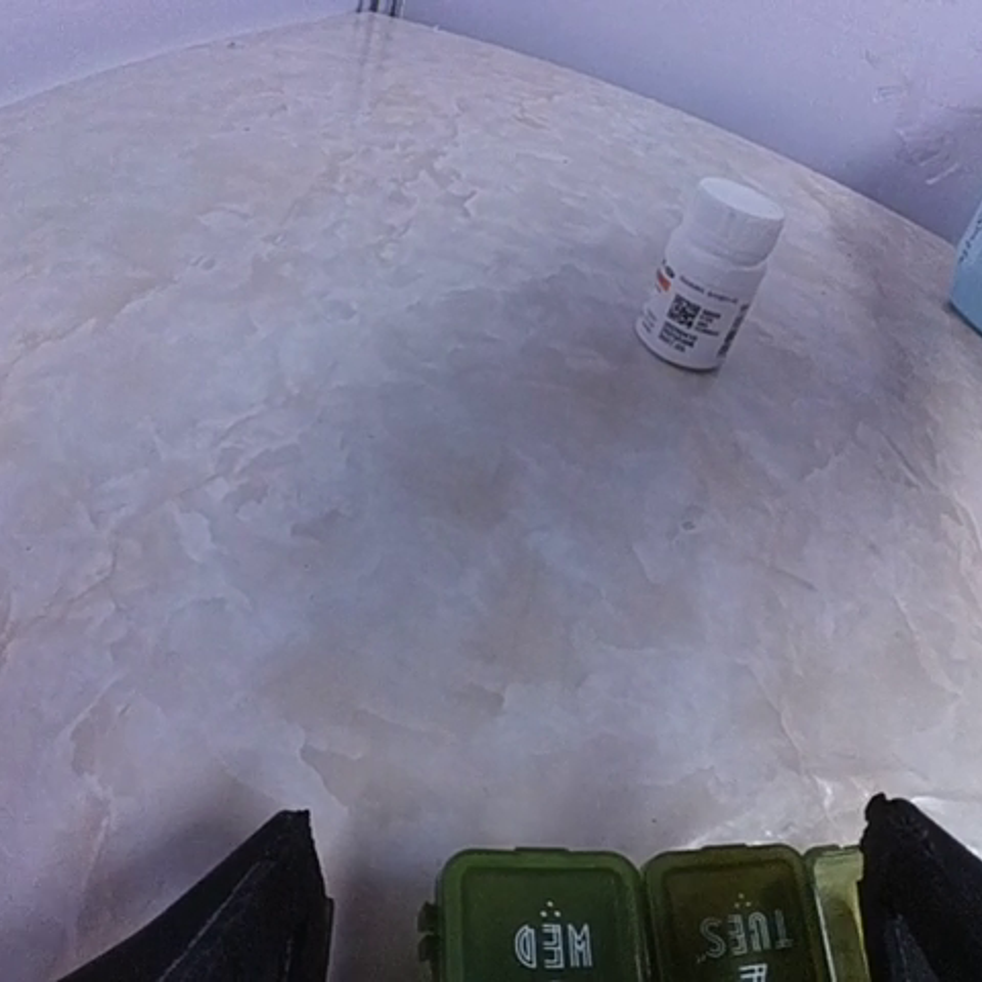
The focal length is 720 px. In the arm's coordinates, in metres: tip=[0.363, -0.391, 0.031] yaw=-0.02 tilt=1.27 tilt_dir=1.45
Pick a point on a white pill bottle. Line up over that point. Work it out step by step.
White pill bottle: at (725, 240)
Spot straight below the gripper: (591, 850)
Error right in the picture ≈ 0.038 m
Error up in the picture ≈ 0.167 m
Picture right, in the arm's axes = (cos(yaw), sin(yaw)) = (cos(-0.02), sin(-0.02)) = (1.000, -0.020)
Picture up, in the arm's axes = (-sin(yaw), cos(yaw)) = (0.020, 1.000)
Move = error right × picture right + error up × picture up = 0.038 × (1.000, -0.020) + 0.167 × (0.020, 1.000) = (0.041, 0.166) m
Goal = tip + move = (0.363, -0.391) + (0.041, 0.166) = (0.404, -0.225) m
Length of the move = √(0.041² + 0.166²) = 0.171 m
Already lined up (within 0.02 m)? 0.171 ≥ 0.02, so no
